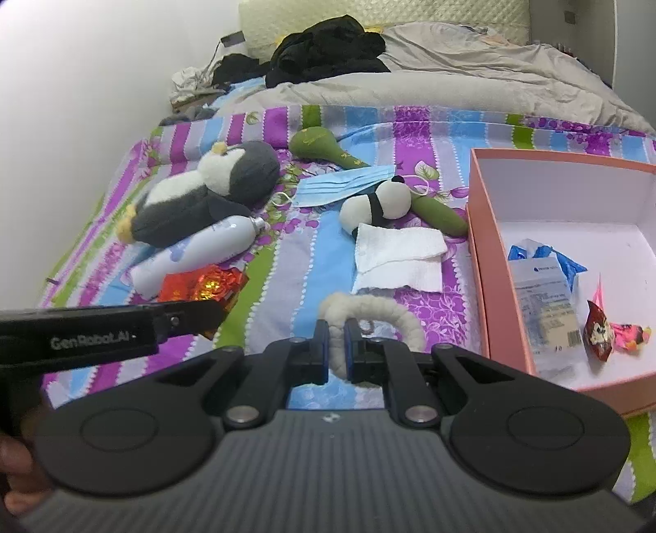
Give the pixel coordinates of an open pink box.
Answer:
(480,254)

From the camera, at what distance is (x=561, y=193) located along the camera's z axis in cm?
34.1

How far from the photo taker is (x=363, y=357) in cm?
10.6

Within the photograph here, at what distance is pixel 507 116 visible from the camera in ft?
1.82

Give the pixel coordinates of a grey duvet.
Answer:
(451, 78)

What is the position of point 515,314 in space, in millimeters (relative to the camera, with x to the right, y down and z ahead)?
(122, 39, 175)

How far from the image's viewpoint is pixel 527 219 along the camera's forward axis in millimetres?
388

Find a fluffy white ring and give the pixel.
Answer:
(381, 316)

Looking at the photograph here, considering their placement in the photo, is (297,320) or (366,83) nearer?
(297,320)

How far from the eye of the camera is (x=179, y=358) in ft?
1.11

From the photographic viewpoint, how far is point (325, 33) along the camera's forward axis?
886mm

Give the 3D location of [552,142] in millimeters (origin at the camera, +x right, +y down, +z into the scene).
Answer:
(474, -244, 498)

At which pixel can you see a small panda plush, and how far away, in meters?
(377, 205), 0.413 meters

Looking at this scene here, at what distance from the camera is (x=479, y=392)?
0.07 meters

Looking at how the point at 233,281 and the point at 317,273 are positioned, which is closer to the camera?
the point at 233,281

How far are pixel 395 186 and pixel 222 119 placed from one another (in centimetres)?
60.0

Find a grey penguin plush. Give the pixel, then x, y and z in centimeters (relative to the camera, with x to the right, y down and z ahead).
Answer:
[197, 197], at (-23.5, -10.1, 48.6)

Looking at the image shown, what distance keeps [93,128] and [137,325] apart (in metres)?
1.57

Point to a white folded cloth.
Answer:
[398, 258]

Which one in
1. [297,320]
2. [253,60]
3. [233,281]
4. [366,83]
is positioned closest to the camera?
[233,281]

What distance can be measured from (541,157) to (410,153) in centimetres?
27.9

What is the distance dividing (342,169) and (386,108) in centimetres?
20.4

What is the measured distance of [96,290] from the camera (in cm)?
48.1
